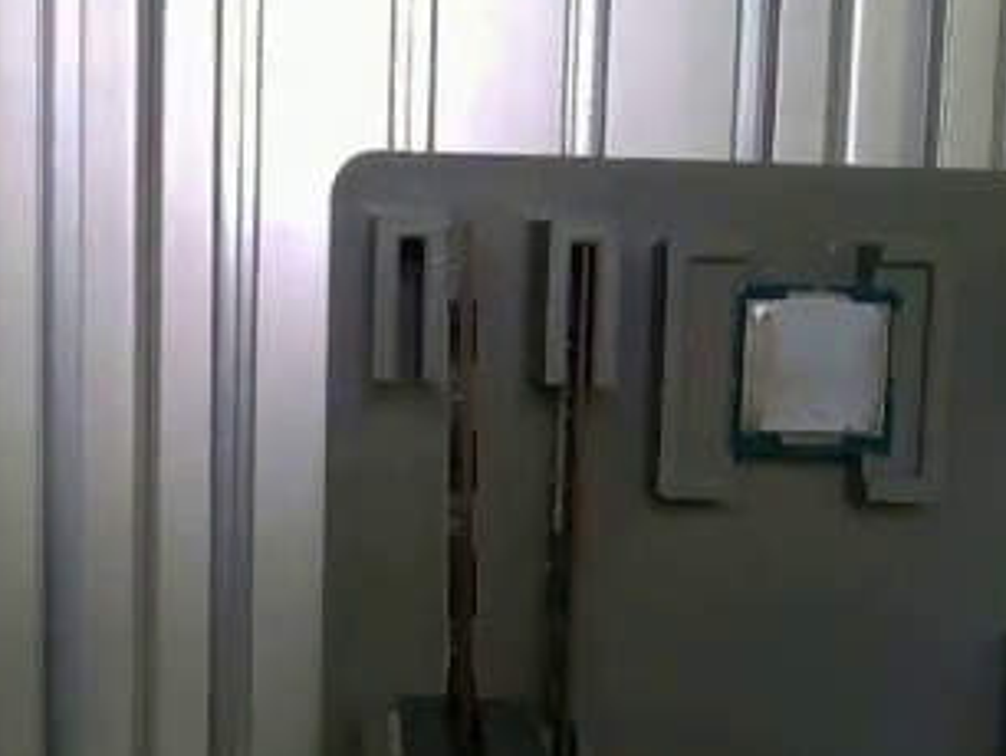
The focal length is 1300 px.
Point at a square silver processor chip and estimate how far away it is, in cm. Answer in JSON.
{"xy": [810, 343], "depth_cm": 28.0}
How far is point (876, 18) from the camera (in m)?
0.294
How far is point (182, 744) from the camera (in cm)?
30.3
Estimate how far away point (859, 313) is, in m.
0.279
